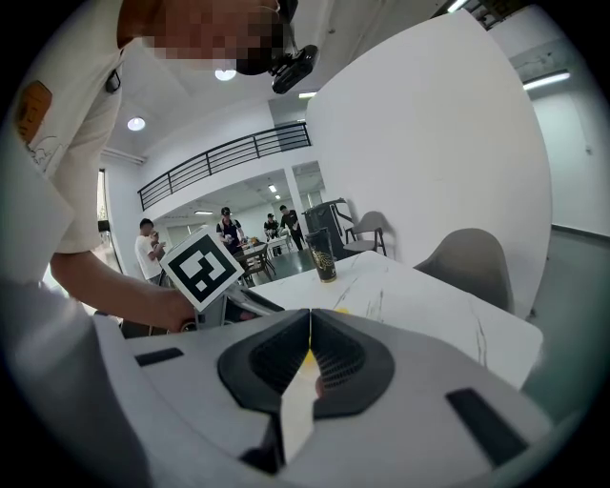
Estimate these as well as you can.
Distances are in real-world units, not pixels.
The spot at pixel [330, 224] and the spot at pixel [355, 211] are 0.6 m apart.
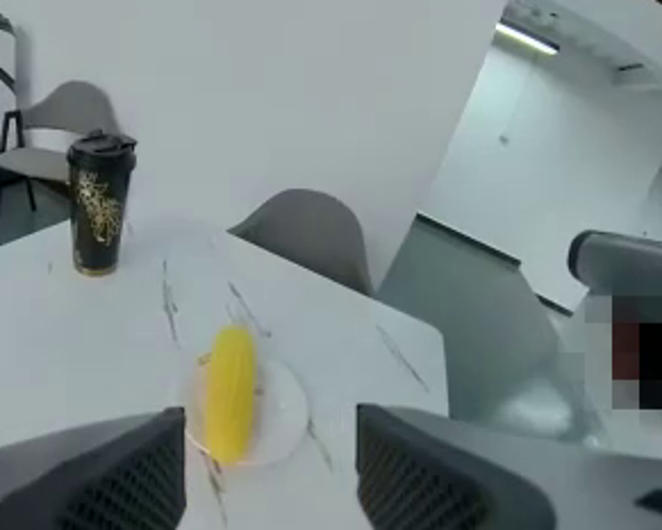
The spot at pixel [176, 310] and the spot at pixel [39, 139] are 2.2 m apart.
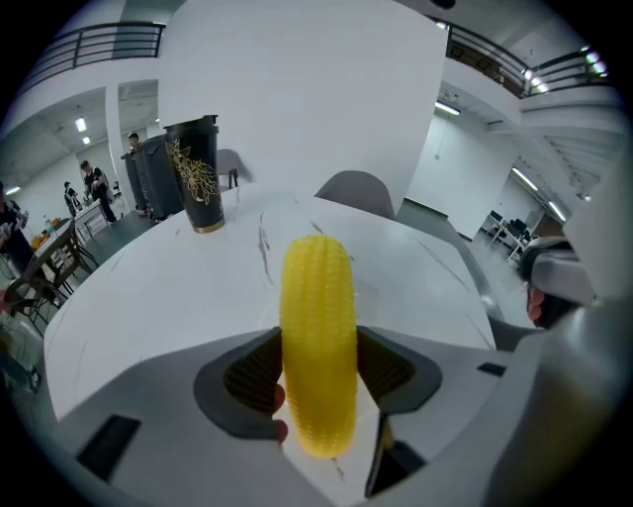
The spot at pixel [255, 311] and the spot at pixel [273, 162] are 1.5 m apart.
